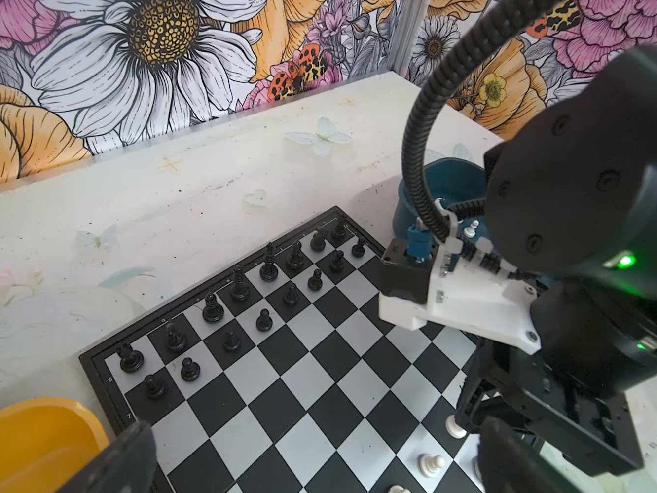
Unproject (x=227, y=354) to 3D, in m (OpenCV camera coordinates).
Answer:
(-0.094, 0.094, 0.303)

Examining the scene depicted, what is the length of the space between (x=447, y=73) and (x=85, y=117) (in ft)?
1.703

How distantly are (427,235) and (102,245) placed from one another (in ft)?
1.196

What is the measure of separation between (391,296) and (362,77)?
2.386ft

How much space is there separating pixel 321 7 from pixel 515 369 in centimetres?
65.6

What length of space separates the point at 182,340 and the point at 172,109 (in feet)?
1.268

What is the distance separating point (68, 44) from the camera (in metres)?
0.392

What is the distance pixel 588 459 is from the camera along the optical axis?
16.7cm

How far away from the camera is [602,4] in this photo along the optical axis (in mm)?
574

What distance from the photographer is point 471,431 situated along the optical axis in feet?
0.825

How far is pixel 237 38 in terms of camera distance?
0.538m

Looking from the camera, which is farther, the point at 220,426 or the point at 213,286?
the point at 213,286

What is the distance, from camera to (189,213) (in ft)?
1.405

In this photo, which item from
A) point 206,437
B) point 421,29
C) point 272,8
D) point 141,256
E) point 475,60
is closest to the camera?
point 475,60

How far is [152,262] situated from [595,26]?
0.784 metres

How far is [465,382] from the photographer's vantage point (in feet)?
0.783

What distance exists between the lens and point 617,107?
0.336 ft

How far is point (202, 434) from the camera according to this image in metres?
0.260

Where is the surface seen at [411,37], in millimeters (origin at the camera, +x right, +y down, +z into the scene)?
(199, -468, 816)

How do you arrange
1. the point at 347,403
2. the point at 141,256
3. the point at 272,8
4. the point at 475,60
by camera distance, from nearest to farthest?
the point at 475,60 → the point at 347,403 → the point at 141,256 → the point at 272,8

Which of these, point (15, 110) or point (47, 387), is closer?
point (47, 387)

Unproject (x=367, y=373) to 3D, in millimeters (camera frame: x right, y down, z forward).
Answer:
(36, 114, 317)

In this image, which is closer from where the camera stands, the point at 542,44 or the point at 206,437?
the point at 206,437
